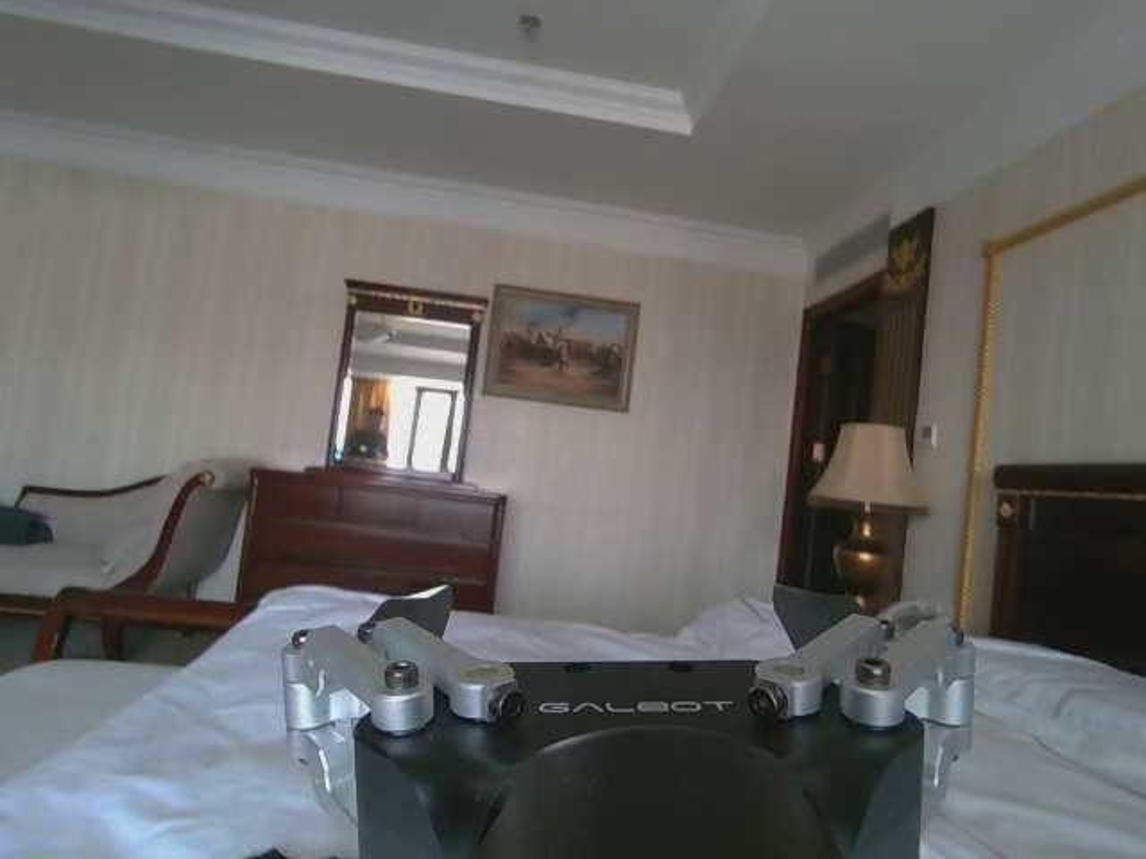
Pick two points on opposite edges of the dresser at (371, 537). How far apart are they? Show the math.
Physical size ≈ 111.0 cm
Edges: (246, 533), (498, 543)
Apparent size = √((498 − 246)² + (543 − 533)²) = 252 px
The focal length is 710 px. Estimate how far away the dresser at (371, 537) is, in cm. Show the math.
Depth = focal length × physical size ÷ apparent size = 710 × 111.0 ÷ 252 = 312.7 cm
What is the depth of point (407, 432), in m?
3.638
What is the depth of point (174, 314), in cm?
354.0
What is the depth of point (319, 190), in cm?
365.5
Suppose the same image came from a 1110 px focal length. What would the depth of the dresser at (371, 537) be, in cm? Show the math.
Depth = focal length × physical size ÷ apparent size = 1110 × 111.0 ÷ 252 = 488.9 cm
